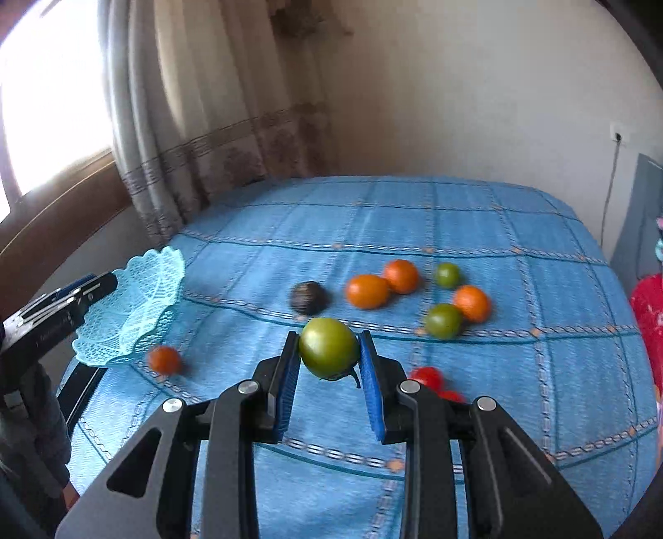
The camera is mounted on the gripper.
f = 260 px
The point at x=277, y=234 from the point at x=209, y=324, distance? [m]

About 0.184 m

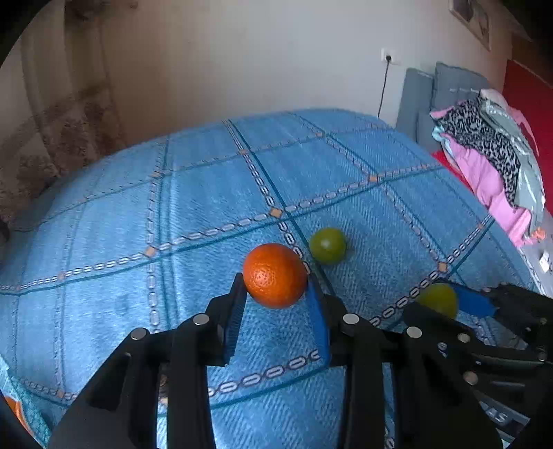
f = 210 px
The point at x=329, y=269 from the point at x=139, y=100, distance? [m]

About 1.035 m

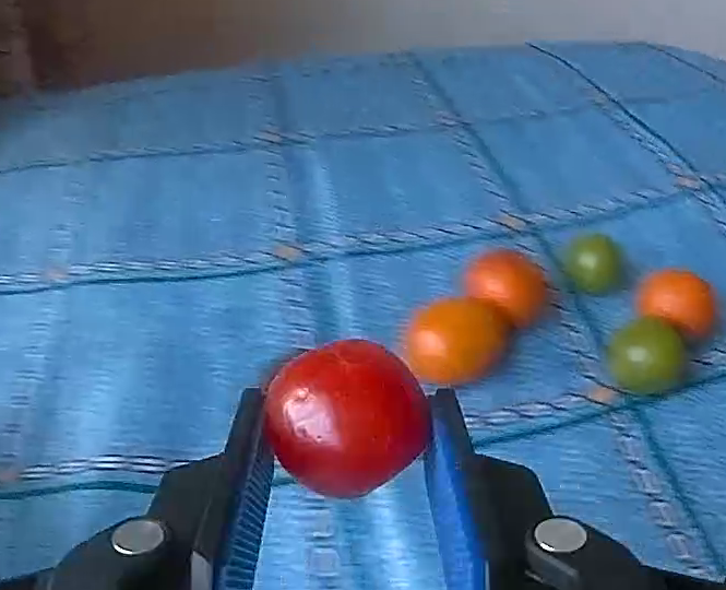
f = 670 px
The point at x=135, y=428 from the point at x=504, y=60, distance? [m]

About 0.457 m

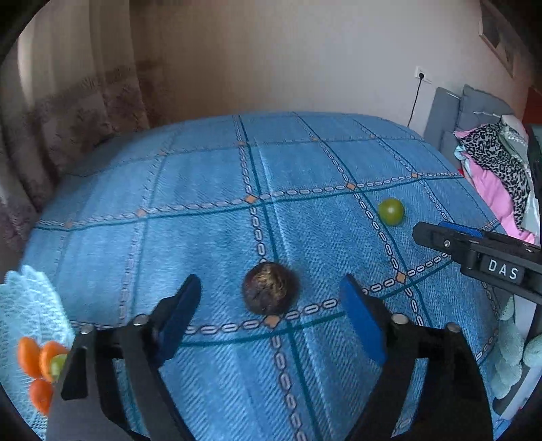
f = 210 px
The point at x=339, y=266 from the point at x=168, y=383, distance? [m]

About 0.168 m

